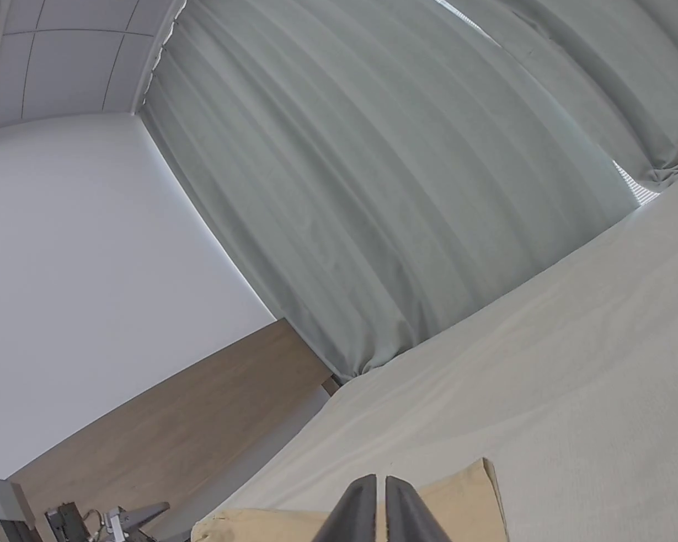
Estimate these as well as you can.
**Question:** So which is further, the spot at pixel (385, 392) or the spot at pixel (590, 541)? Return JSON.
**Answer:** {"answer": "spot at pixel (385, 392)"}

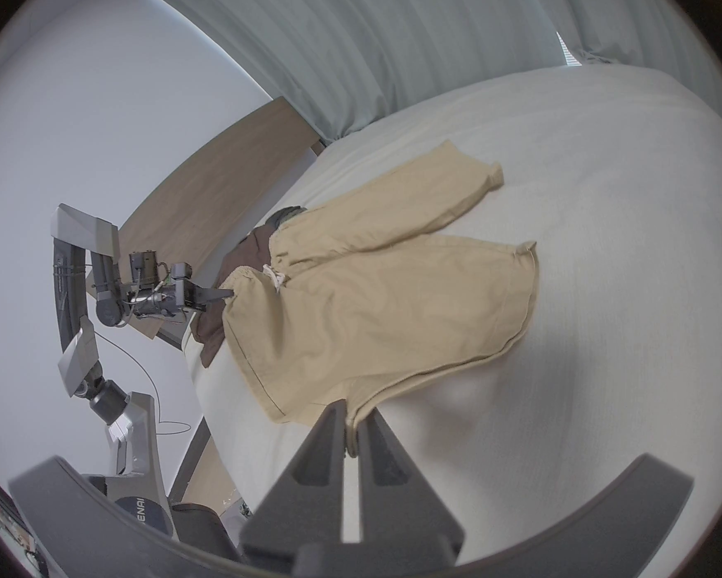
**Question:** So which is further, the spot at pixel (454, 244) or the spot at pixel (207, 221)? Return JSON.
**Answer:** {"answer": "spot at pixel (207, 221)"}

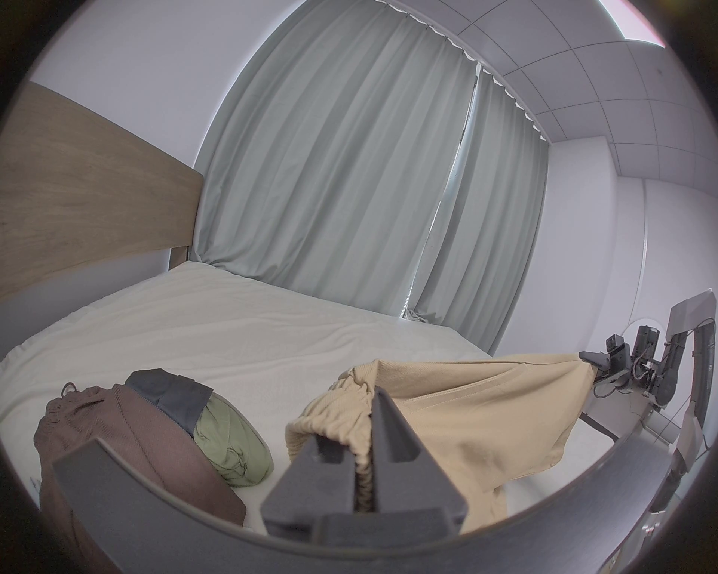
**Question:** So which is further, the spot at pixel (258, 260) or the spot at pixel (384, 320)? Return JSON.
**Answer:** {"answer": "spot at pixel (384, 320)"}

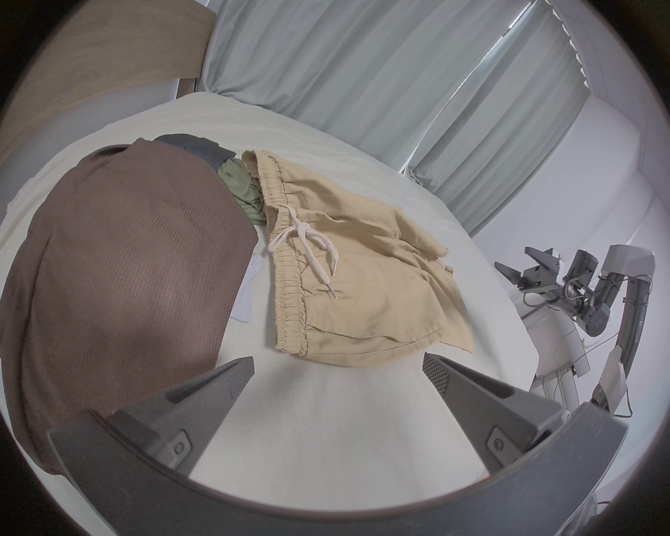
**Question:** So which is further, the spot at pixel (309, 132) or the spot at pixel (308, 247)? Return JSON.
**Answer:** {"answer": "spot at pixel (309, 132)"}

